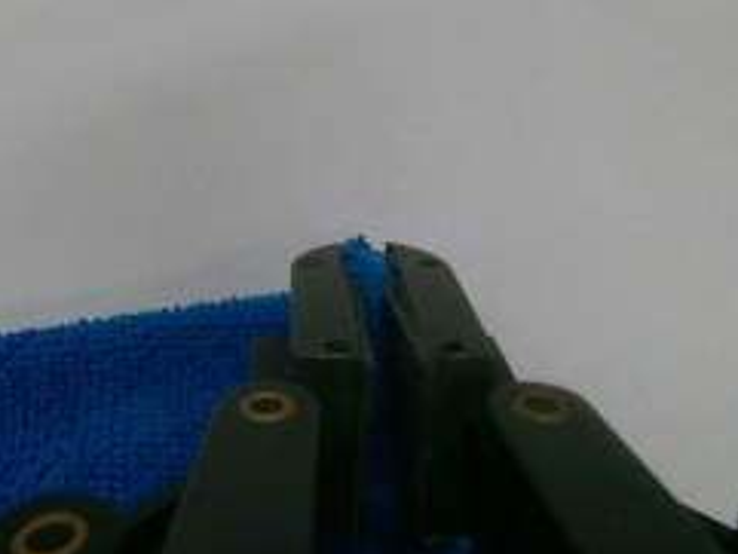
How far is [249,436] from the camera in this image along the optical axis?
0.212 ft

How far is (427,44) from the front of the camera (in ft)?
0.529

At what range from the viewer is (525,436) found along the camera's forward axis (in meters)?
0.068

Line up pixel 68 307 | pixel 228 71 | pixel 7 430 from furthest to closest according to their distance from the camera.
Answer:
pixel 228 71 → pixel 68 307 → pixel 7 430

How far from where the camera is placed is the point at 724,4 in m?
0.176

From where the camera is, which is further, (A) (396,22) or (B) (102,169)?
(A) (396,22)

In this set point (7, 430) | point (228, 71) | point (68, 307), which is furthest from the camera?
point (228, 71)

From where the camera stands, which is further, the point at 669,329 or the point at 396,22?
the point at 396,22

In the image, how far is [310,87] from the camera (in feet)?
0.500

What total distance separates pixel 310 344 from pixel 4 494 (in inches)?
2.13

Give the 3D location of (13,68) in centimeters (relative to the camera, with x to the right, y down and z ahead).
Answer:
(-8.4, -4.9, 14.7)

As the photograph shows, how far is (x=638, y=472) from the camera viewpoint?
0.064 metres

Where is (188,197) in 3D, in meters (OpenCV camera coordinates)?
(-0.039, -0.017, 0.137)

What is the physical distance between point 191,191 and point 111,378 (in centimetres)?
5.0

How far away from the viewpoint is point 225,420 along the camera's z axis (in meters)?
0.067

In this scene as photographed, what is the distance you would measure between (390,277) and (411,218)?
0.138 ft

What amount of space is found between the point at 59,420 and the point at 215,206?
55 mm

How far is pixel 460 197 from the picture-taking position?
0.144 meters

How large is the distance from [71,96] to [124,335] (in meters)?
0.073

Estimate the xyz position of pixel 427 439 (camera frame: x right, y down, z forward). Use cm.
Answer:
(0.6, 1.9, 7.9)

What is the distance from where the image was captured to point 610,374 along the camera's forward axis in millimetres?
131

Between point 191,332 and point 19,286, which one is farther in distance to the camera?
point 19,286

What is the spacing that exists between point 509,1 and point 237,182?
0.280ft
